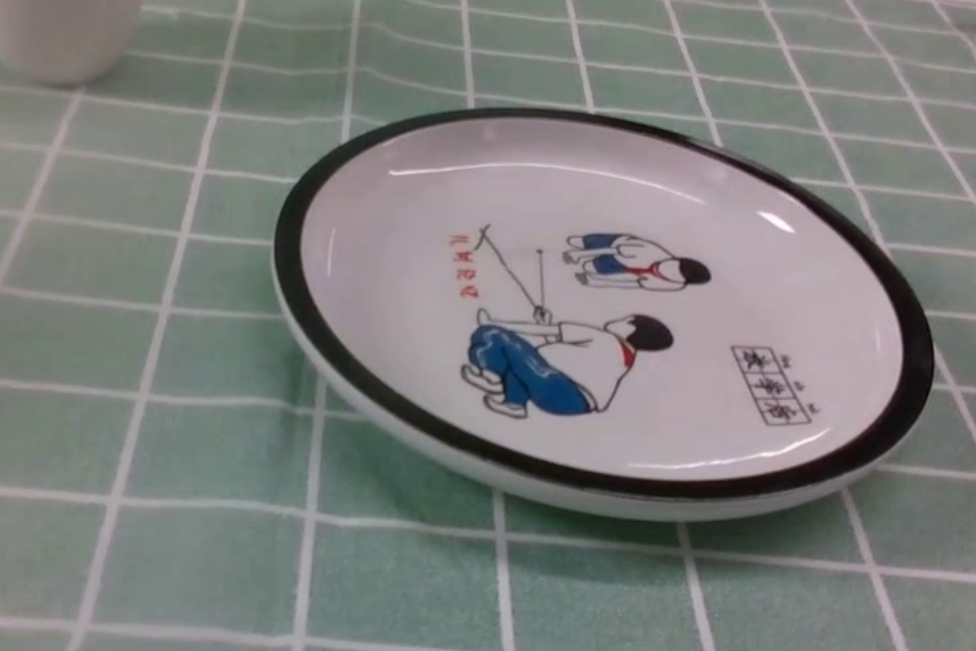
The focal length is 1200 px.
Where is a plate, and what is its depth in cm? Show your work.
Pixel: (588, 304)
Endpoints: (275, 239), (928, 391)
Size in pixels = √((928 − 275)² + (391 − 239)²) = 670 px
Physical size ≈ 18.8 cm
Distance from the camera = focal length × physical size / size in pixels = 1200 × 18.8 / 670 = 33.7 cm
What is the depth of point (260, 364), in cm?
33.9
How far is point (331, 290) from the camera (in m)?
0.346
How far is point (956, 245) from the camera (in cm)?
44.1
